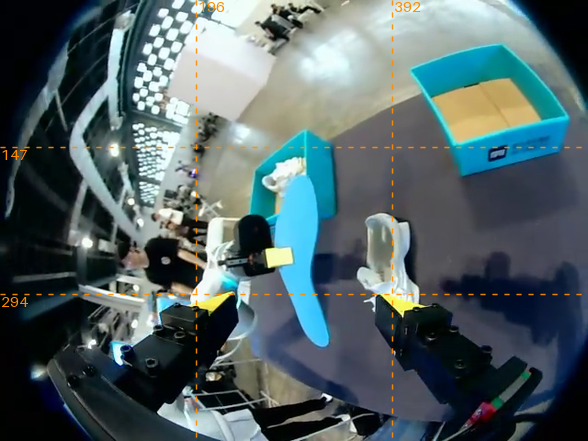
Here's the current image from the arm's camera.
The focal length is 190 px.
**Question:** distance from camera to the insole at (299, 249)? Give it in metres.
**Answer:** 0.25

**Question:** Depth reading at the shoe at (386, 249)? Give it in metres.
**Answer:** 0.48

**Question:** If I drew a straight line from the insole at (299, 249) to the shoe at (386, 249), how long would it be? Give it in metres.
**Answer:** 0.32

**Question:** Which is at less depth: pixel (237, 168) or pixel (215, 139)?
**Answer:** pixel (237, 168)

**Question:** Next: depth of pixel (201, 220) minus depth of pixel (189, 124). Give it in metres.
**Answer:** -1.35

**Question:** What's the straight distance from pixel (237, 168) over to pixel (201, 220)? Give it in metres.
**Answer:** 1.65

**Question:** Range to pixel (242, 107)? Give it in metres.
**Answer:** 5.02

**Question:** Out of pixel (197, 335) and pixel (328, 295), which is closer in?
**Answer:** pixel (197, 335)

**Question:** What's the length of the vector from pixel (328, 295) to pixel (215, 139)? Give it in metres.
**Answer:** 7.66

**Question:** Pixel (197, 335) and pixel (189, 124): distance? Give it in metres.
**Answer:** 8.30

